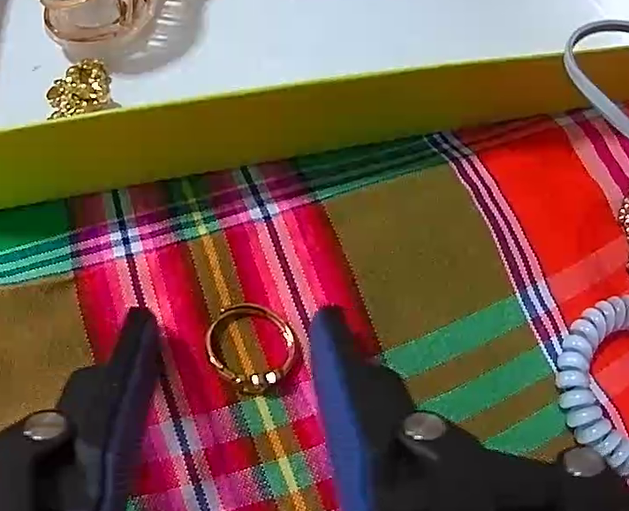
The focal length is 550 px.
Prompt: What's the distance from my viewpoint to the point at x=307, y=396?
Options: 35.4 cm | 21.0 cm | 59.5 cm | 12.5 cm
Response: 12.5 cm

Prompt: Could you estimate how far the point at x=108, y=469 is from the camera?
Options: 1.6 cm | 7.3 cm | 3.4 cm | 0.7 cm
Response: 7.3 cm

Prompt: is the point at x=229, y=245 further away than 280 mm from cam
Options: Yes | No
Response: No

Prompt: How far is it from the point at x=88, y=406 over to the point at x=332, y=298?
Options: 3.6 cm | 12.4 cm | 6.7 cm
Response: 6.7 cm

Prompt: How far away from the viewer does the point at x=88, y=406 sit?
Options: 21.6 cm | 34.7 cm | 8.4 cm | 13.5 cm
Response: 8.4 cm

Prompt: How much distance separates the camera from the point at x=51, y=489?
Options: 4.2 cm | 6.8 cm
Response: 6.8 cm

